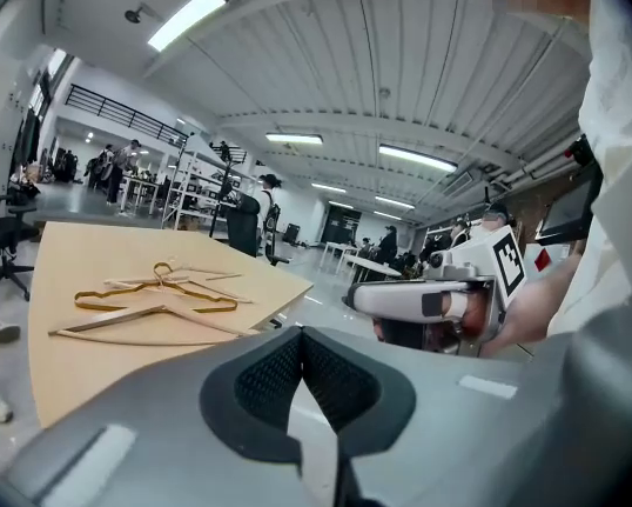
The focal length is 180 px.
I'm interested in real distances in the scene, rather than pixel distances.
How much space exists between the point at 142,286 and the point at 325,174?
5070mm

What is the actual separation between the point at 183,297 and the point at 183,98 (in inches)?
162.19

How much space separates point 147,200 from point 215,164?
2.284m

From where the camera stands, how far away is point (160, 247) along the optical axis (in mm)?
640

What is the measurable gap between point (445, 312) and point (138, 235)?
44.16 inches

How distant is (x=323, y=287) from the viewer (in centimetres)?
338.7

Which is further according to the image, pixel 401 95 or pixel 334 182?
pixel 334 182

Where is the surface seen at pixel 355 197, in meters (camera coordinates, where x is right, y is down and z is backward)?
(1.133, -1.585, -4.837)

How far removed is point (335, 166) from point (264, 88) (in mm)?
2706

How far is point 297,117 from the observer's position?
2.525m

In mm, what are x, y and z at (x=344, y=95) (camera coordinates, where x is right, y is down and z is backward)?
(445, -2130, -1890)

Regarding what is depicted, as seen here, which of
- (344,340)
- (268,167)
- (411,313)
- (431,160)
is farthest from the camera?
(268,167)

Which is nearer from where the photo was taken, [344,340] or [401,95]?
[344,340]

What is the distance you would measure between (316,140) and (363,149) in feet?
3.832

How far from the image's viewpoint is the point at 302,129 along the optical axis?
119.30 inches

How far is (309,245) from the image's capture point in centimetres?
500.7

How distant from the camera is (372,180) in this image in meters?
4.600

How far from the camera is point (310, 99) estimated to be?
211.3cm

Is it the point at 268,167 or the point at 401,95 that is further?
the point at 268,167

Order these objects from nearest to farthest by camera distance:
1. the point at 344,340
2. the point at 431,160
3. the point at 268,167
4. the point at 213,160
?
the point at 344,340 < the point at 431,160 < the point at 213,160 < the point at 268,167

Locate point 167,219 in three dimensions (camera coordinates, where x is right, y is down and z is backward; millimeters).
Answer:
(-2974, -642, -2812)

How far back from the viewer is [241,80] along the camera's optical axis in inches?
70.89

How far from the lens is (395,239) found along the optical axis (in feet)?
12.142
